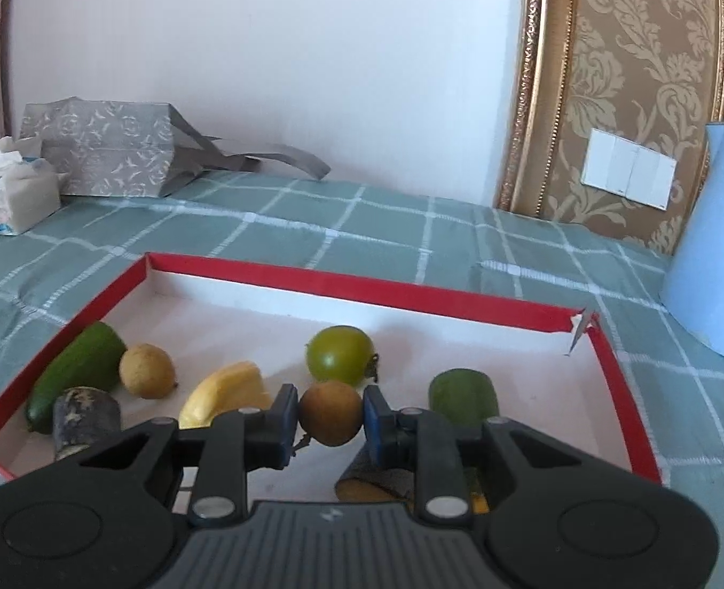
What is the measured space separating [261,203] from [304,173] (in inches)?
6.53

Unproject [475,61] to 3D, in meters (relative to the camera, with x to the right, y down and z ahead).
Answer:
(0.195, -0.383, 0.561)

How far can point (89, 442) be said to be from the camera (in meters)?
0.127

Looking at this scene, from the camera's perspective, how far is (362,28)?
563 millimetres

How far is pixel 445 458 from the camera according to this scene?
74 mm

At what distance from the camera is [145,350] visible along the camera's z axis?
0.601ft

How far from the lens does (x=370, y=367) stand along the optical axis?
0.208 metres

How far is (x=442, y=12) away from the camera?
1.728 ft

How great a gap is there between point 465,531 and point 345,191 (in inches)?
19.17

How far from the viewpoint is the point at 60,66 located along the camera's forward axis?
0.645 metres

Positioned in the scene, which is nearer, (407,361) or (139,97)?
(407,361)

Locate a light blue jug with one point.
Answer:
(721, 257)

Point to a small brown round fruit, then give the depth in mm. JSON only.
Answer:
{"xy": [331, 421], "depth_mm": 119}

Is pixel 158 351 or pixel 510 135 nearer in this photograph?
pixel 158 351

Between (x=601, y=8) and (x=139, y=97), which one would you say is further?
(x=139, y=97)

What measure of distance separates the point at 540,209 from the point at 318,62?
1.449 feet

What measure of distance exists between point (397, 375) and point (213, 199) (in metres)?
0.332

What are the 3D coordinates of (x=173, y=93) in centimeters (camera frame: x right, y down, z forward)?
(-37.0, -40.8, 66.3)

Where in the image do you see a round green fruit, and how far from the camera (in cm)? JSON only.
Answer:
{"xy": [339, 355], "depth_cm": 20.1}

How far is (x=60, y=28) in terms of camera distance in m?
0.590
